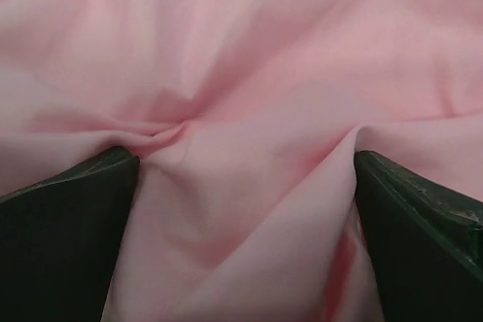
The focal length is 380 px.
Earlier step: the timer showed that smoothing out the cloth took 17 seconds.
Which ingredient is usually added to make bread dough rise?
Yeast
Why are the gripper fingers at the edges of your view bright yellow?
They aren't yellow; they're black.
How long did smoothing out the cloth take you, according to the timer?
17 seconds
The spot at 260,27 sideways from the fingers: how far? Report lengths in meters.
0.008 m to the right.
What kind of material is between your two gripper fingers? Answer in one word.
Fabric
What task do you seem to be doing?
I seem to be handling a piece of cloth, perhaps to fold or move it.
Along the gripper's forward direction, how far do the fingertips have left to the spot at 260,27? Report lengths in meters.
Estimated 0.045 m.
